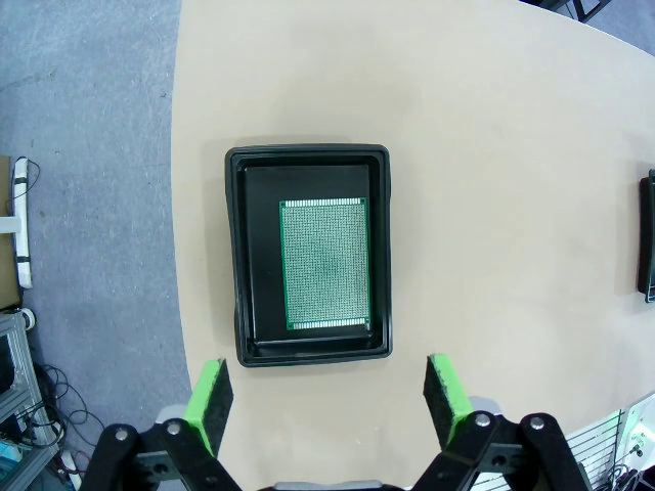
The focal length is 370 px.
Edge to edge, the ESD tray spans 13.5 cm.
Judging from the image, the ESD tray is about 19.1 cm long.
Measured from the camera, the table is 35.9 cm away.
